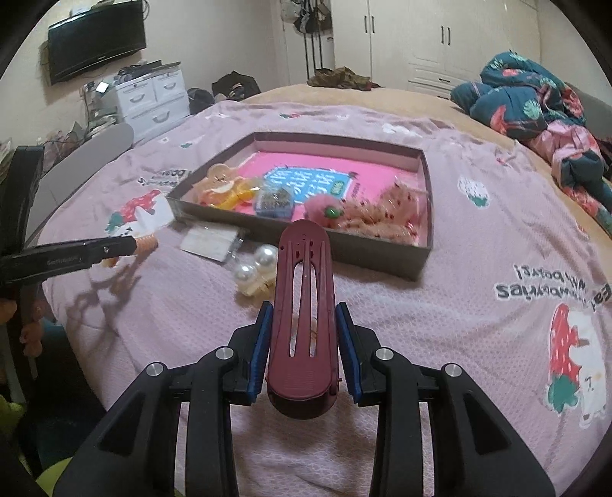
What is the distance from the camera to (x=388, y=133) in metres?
0.442

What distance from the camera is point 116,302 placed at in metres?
0.183

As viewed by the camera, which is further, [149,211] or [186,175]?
[186,175]

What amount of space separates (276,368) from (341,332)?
1.25 inches

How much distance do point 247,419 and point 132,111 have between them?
161.8 centimetres

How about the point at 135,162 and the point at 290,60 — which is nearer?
the point at 135,162

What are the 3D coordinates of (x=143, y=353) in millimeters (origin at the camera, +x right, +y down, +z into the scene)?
(-133, 85, 148)

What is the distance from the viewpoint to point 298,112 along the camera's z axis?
1.924 ft

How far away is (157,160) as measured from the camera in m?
0.443

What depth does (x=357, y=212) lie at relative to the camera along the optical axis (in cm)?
23.0

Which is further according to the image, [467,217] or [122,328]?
[467,217]

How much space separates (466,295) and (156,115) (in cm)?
173.3

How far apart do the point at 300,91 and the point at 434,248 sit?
1217 millimetres

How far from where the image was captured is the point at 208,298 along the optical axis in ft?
0.628

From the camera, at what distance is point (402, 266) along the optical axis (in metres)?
0.191

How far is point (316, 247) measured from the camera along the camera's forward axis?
0.136 meters

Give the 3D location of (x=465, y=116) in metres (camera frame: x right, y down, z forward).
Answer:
(0.789, -0.659, 0.804)

